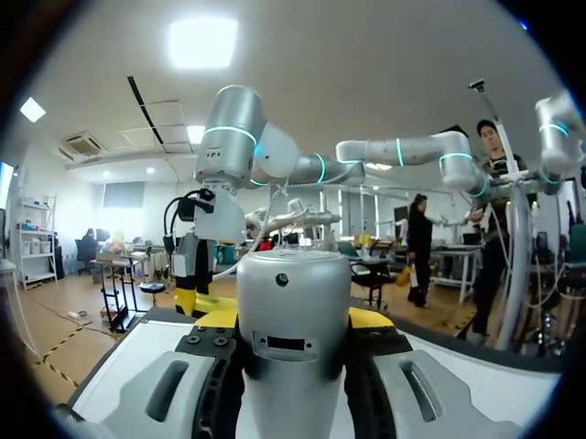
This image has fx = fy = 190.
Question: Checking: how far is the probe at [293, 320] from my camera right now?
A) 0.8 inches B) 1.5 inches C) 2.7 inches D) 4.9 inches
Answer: C) 2.7 inches

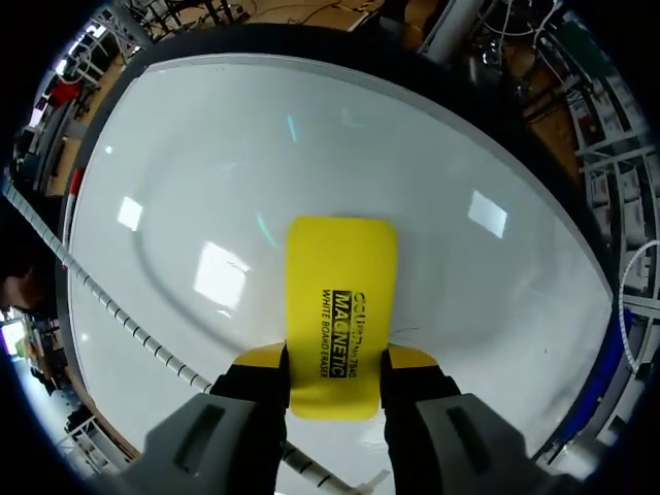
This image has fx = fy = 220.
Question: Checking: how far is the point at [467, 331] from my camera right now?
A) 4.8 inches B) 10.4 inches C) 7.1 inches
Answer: A) 4.8 inches

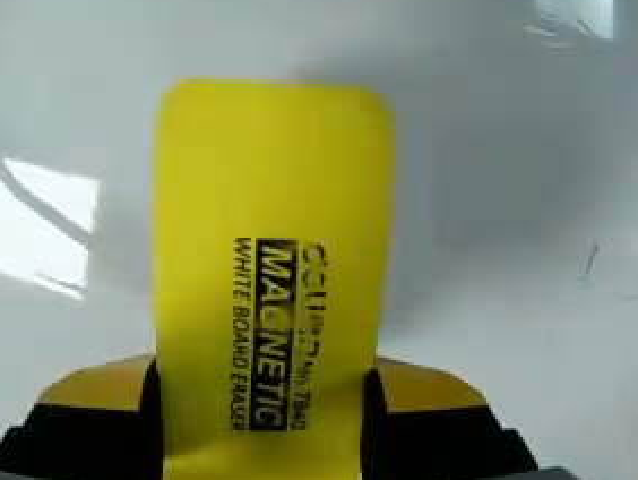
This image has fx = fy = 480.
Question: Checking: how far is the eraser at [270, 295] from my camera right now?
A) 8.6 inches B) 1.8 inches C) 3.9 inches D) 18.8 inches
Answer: C) 3.9 inches

